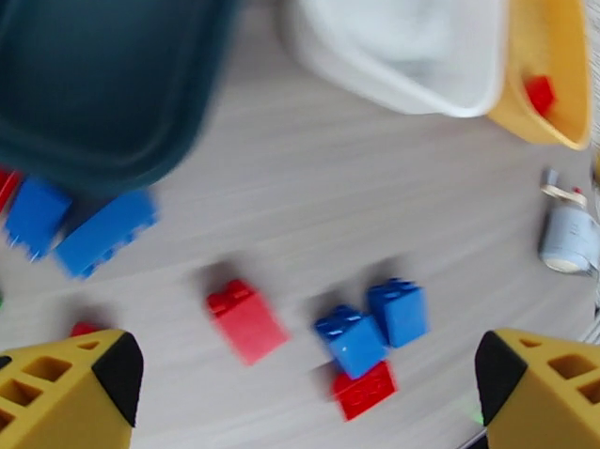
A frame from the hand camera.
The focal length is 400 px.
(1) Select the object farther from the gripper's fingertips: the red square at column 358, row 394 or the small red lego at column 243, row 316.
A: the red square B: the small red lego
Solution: A
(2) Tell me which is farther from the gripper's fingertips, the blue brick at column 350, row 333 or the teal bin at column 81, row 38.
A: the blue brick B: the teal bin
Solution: B
